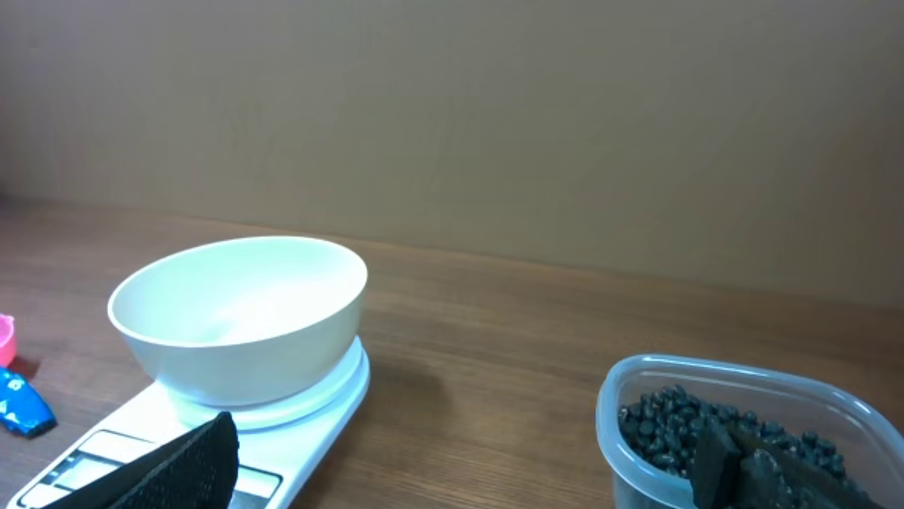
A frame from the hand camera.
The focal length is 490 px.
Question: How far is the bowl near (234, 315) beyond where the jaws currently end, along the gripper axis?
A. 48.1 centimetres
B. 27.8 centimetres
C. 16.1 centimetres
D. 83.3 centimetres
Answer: B

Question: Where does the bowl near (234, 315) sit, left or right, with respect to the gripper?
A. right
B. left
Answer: B

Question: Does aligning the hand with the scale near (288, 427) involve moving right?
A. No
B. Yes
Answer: A

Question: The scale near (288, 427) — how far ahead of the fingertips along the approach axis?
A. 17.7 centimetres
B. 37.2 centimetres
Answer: A

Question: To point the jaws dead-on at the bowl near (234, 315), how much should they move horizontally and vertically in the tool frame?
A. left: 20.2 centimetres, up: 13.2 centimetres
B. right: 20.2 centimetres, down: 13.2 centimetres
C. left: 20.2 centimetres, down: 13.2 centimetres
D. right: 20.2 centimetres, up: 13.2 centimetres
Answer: C

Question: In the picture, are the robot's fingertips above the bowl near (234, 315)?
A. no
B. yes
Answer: A

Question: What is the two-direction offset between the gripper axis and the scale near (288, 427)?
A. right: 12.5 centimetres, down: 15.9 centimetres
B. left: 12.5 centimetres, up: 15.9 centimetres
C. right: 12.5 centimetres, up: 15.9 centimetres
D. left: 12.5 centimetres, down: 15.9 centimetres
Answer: D

